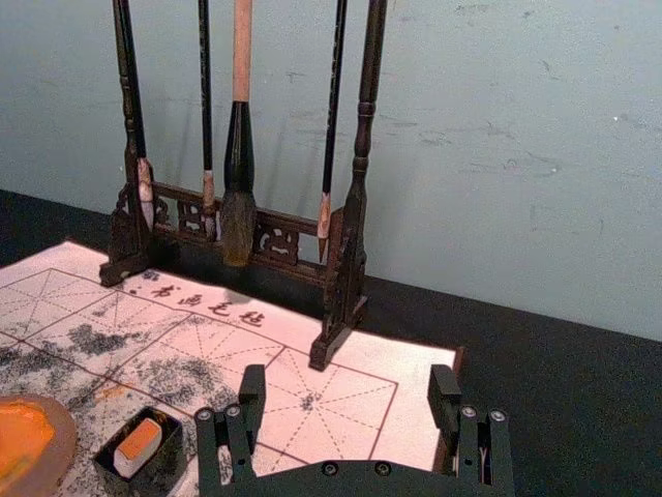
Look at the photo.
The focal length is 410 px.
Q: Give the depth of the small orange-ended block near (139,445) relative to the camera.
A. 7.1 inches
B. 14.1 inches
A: A
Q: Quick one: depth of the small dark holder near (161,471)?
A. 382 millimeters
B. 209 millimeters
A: B
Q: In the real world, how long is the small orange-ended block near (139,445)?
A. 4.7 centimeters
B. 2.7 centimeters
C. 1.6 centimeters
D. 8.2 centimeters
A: B
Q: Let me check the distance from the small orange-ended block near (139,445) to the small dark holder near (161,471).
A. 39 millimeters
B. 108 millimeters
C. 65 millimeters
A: A
